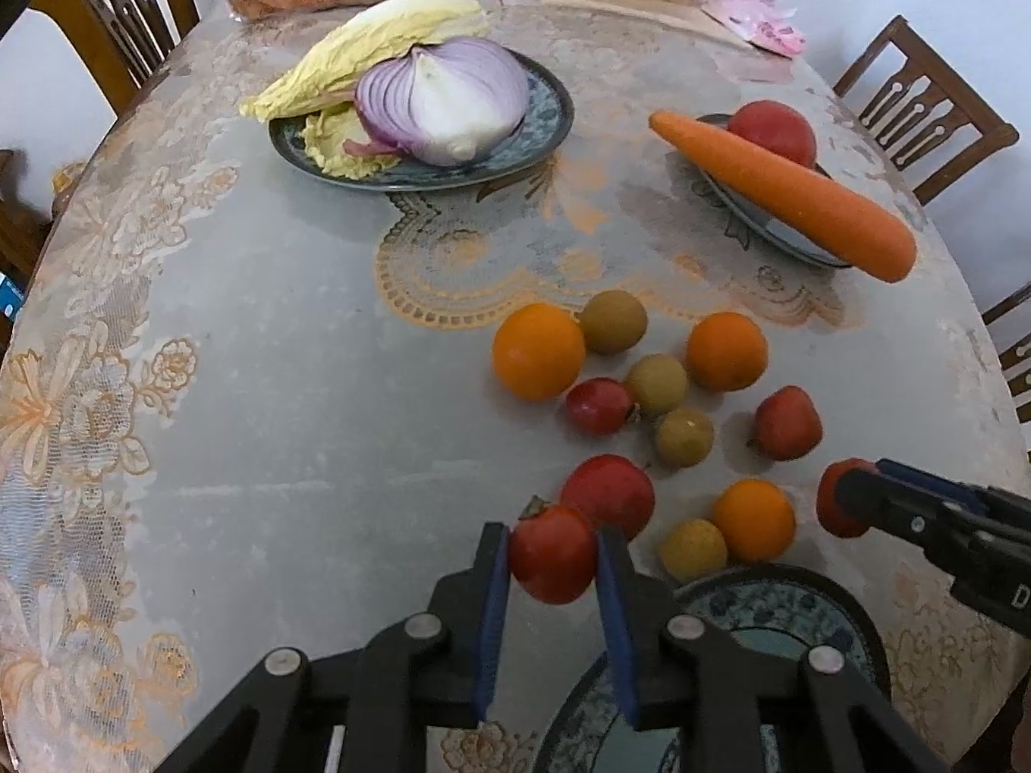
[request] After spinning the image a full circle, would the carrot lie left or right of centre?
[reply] Right
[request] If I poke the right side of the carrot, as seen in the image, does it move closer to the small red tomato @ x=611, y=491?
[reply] Yes
